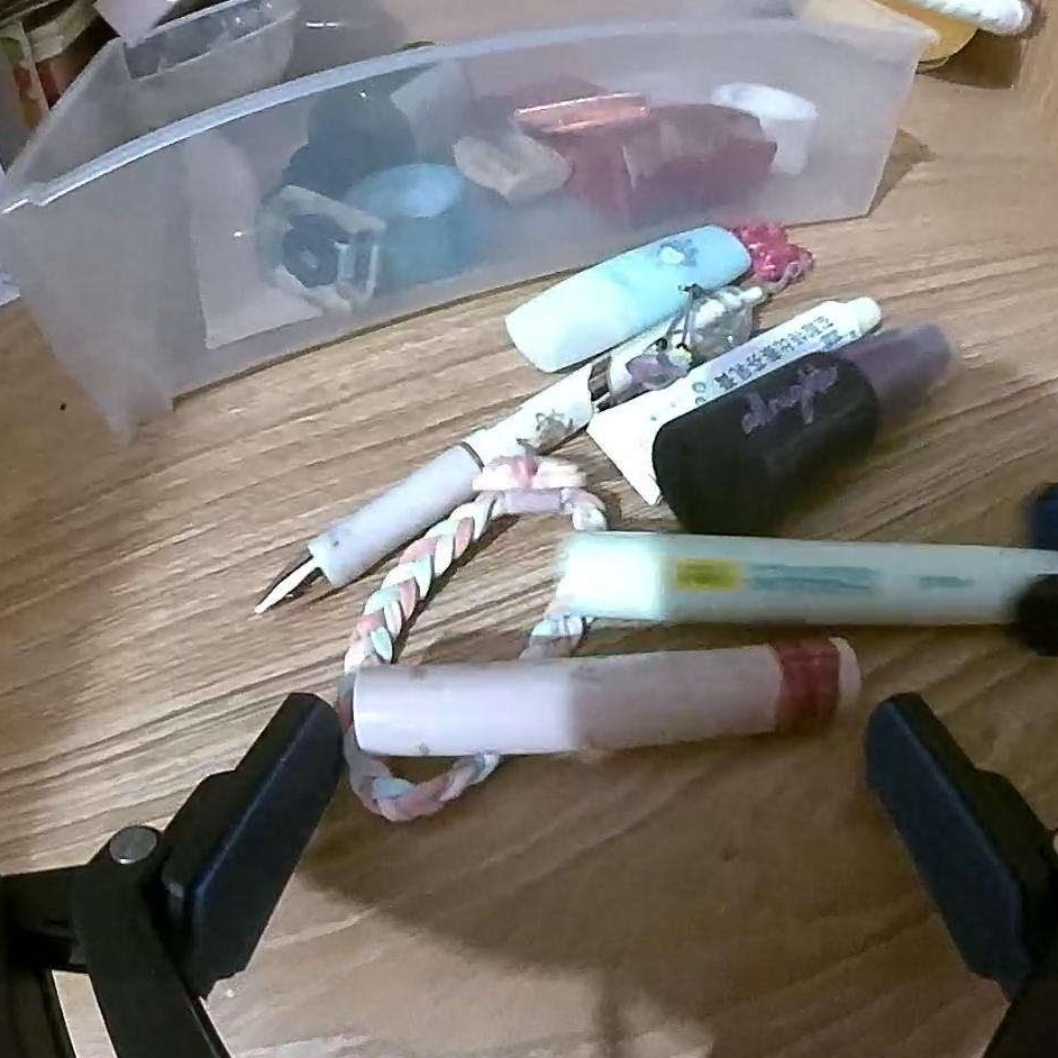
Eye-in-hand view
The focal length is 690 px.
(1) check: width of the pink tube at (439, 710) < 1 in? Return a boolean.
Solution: true
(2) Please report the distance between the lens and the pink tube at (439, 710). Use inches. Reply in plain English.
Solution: 4.0 in.
